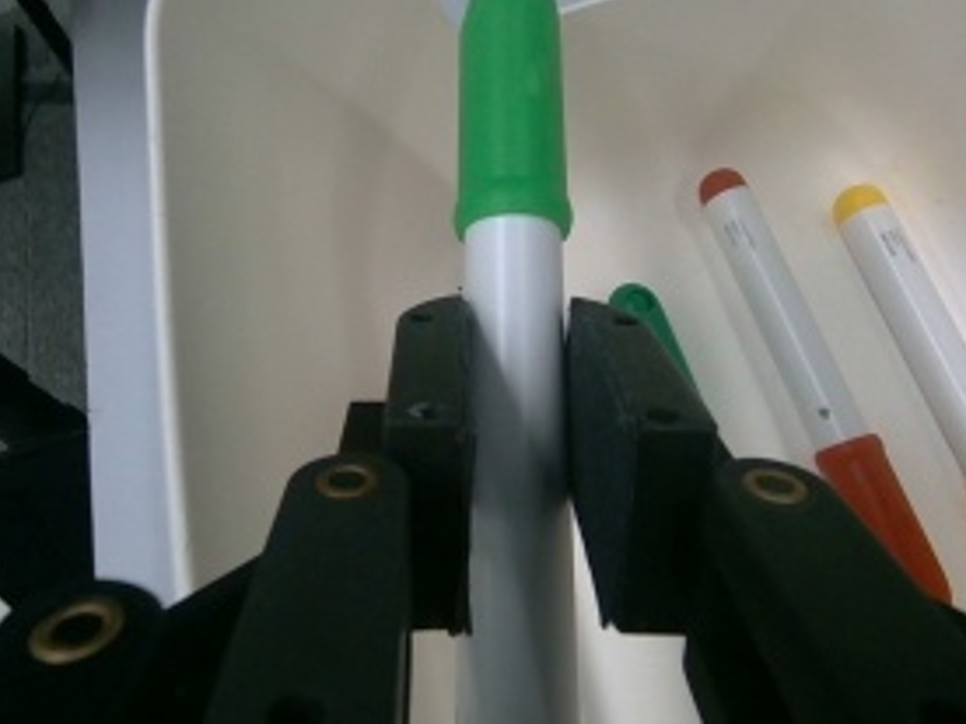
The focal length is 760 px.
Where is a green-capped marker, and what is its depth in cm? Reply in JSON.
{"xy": [509, 29], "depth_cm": 13.7}
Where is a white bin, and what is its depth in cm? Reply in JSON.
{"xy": [932, 54], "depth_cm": 19.5}
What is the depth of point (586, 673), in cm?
20.6
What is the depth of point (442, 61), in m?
0.186
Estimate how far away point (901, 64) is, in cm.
20.3
